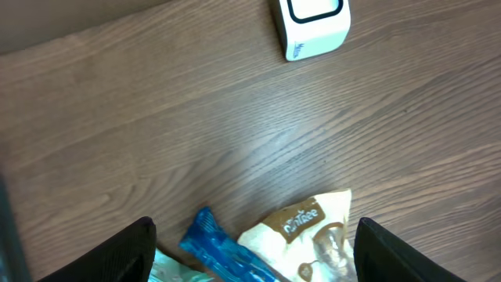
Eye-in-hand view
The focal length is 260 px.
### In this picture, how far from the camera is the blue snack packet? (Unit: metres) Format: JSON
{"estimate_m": 0.315}

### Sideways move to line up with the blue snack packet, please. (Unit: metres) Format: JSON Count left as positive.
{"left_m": 0.030}

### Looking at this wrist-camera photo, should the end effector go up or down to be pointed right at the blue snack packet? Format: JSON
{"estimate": "down"}

